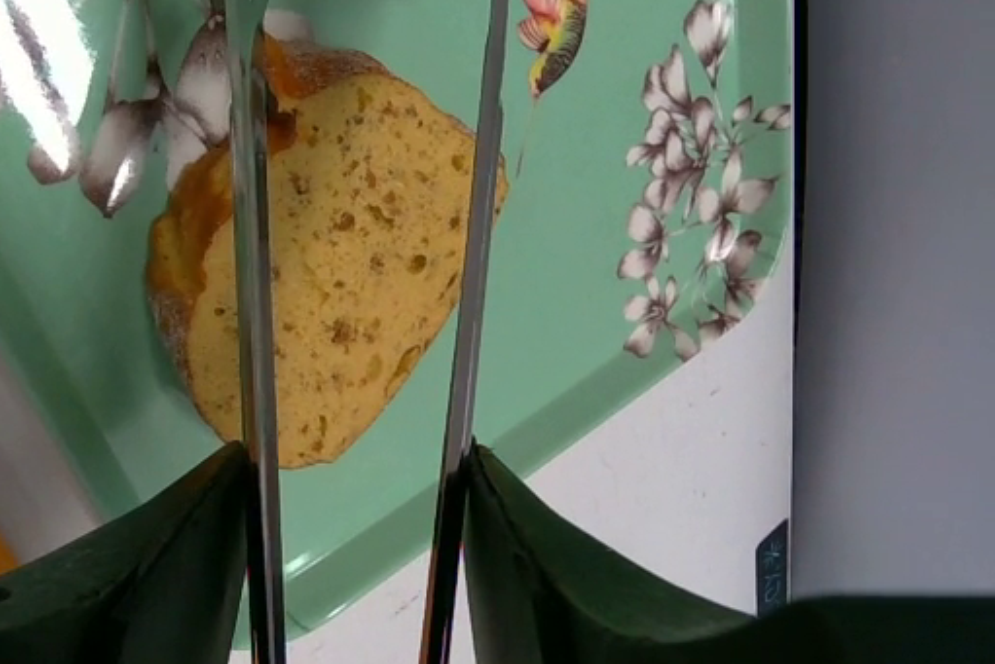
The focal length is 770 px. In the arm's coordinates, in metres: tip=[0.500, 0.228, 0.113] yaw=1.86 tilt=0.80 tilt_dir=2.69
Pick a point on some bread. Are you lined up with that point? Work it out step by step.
Bread: at (372, 166)
Spot straight below the gripper: (223, 369)
Gap right in the image ≈ 0.044 m
Gap up in the image ≈ 0.050 m
Image right, in the arm's axes = (cos(yaw), sin(yaw)) = (cos(1.86), sin(1.86)) = (-0.285, 0.958)
Image up, in the arm's axes = (-sin(yaw), cos(yaw)) = (-0.958, -0.285)
Move = gap right × image right + gap up × image up = 0.044 × (-0.285, 0.958) + 0.050 × (-0.958, -0.285) = (-0.060, 0.028) m
Target = tip + move = (0.500, 0.228) + (-0.060, 0.028) = (0.440, 0.256) m
Distance to move = √((-0.060)² + 0.028²) = 0.066 m
Lined up (within 0.02 m)? 0.066 ≥ 0.02, so no
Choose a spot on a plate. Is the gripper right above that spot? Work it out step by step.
Plate: at (641, 230)
Spot straight below the gripper: (223, 369)
Gap right in the image ≈ 0.189 m
Gap up in the image ≈ 0.019 m
Image right, in the arm's axes = (cos(yaw), sin(yaw)) = (cos(1.86), sin(1.86)) = (-0.285, 0.958)
Image up, in the arm's axes = (-sin(yaw), cos(yaw)) = (-0.958, -0.285)
Move = gap right × image right + gap up × image up = 0.189 × (-0.285, 0.958) + 0.019 × (-0.958, -0.285) = (-0.072, 0.176) m
Target = tip + move = (0.500, 0.228) + (-0.072, 0.176) = (0.428, 0.404) m
Distance to move = √((-0.072)² + 0.176²) = 0.190 m
Lined up (within 0.02 m)? 0.190 ≥ 0.02, so no
